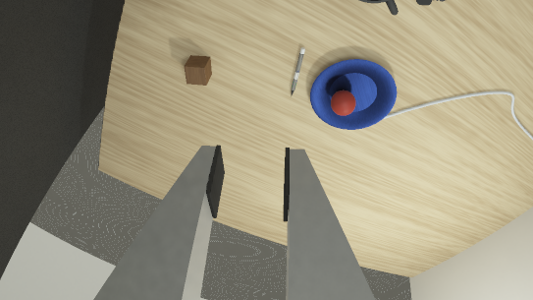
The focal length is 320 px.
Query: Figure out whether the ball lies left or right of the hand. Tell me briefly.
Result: The ball is positioned to the gripper's right.
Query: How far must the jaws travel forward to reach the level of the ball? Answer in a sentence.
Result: The forward offset of the ball from the gripper's fingertips along the gripper's pointing direction is 32.3 cm.
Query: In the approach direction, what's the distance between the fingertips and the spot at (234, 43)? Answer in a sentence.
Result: The axial distance from the jaws to the spot at (234, 43) is 37.6 cm.
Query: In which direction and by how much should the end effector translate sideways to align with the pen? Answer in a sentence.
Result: Compared with the fingertips, the pen sits off to the side by 3.2 cm right.
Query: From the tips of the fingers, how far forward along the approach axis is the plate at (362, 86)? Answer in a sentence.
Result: The remaining forward travel before the fingers are even with the plate is 35.8 cm.
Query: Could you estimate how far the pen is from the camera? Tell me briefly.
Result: The depth of the pen is 51.6 cm.
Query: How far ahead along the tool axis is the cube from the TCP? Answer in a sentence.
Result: The approach depth from the fingertips to the cube is about 34.6 cm.
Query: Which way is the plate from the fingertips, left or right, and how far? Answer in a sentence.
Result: The lateral shift required before the jaws line up with the plate is 14.2 cm right.
